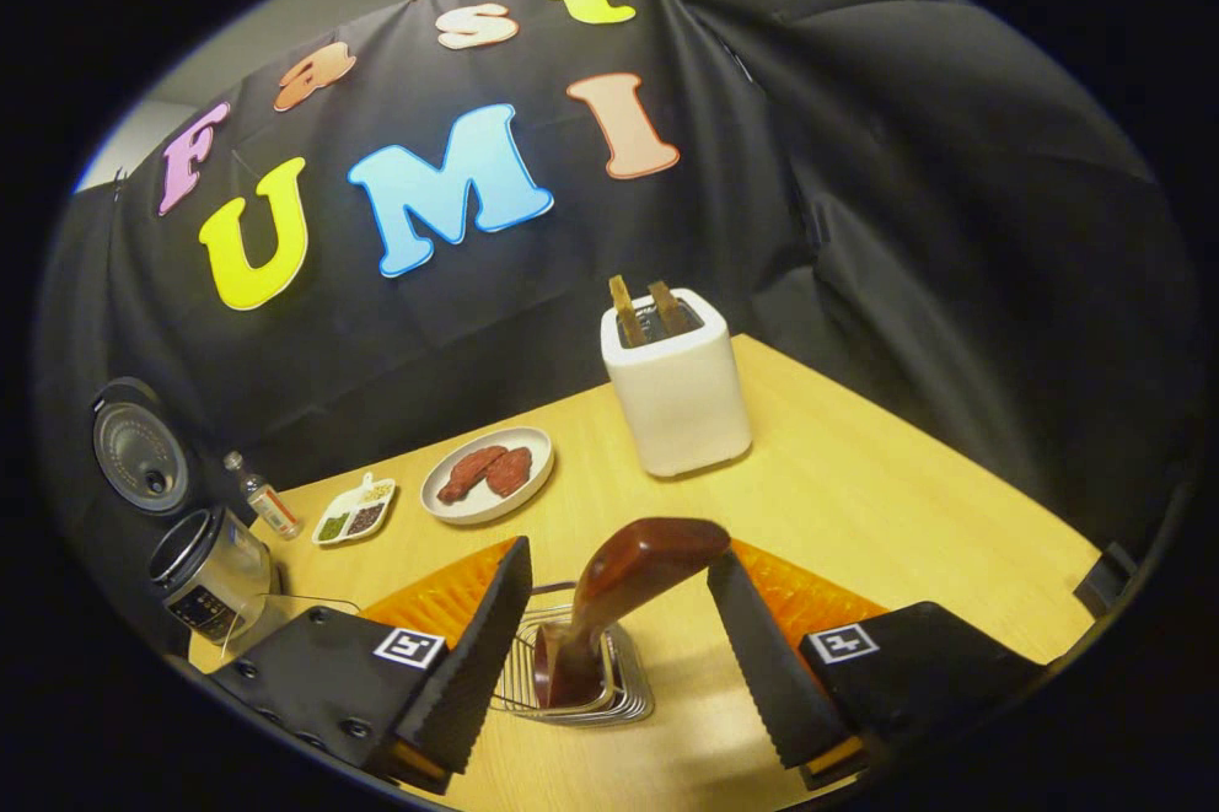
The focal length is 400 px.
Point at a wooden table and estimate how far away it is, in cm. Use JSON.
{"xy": [873, 504], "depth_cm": 27.1}
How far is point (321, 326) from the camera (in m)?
0.645
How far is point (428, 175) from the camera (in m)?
0.623
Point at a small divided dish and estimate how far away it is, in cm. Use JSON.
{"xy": [353, 511], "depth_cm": 50.4}
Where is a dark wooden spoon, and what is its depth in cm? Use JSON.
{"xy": [633, 573], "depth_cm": 9.6}
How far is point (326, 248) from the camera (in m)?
0.603
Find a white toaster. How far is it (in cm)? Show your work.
Pixel: (677, 388)
Endpoints: (614, 389), (735, 362)
Apparent span = √((735 - 614)² + (389 - 362)²) = 124 px
True span ≈ 11.2 cm
Distance from the camera = focal length × true span / apparent span = 400 × 11.2 / 124 = 36.1 cm
